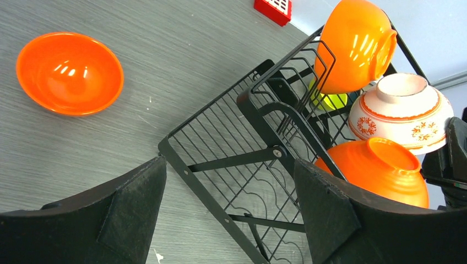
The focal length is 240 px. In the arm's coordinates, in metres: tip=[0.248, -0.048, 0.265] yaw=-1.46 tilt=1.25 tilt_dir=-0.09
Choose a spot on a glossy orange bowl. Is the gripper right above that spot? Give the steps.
Glossy orange bowl: pixel (378, 166)
Where the gripper would land: (142, 191)
Offset right in the image ≈ 0.143 m
Offset up in the image ≈ 0.008 m
Image right, in the arm's axes = (cos(yaw), sin(yaw)) = (cos(-1.46), sin(-1.46)) = (0.111, -0.994)
Image up, in the arm's axes = (-sin(yaw), cos(yaw)) = (0.994, 0.111)
Move = offset right × image right + offset up × image up = 0.143 × (0.111, -0.994) + 0.008 × (0.994, 0.111) = (0.024, -0.141) m
Target = tip + move = (0.248, -0.048) + (0.024, -0.141) = (0.272, -0.189) m
Distance to move = √(0.024² + (-0.141)²) = 0.143 m
Lined up (within 0.02 m)? 0.143 ≥ 0.02, so no
